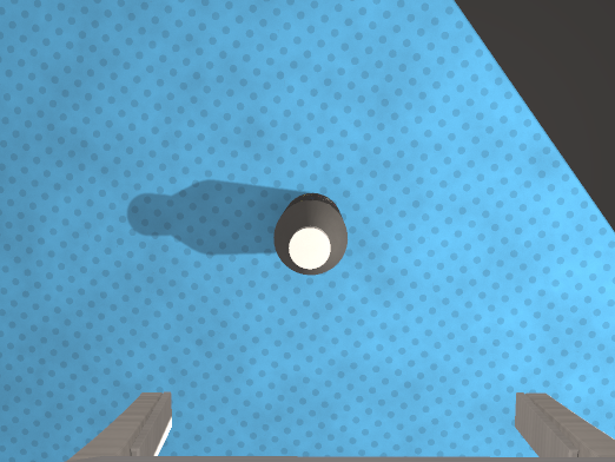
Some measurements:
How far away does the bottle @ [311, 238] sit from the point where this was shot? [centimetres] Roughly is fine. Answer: 45cm
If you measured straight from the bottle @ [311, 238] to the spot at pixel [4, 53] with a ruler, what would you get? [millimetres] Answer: 396mm
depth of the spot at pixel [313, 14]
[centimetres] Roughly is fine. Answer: 61cm
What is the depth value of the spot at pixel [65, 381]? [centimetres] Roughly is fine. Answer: 66cm
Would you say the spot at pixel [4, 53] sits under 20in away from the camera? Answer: nope
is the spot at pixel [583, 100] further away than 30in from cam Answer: yep
